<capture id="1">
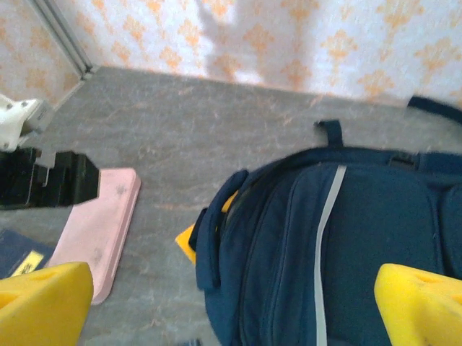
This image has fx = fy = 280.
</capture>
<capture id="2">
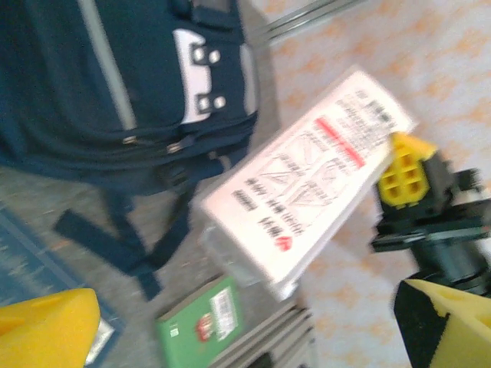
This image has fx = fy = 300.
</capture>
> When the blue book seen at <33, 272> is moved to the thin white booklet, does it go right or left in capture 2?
right
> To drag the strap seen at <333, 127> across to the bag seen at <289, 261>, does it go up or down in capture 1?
down
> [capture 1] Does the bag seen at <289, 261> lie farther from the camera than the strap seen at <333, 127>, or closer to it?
closer
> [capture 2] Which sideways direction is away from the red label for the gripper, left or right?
left
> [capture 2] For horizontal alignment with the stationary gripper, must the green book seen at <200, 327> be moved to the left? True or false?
false
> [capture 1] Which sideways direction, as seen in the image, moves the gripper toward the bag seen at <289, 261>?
right
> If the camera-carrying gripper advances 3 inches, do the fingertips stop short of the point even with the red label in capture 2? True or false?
true
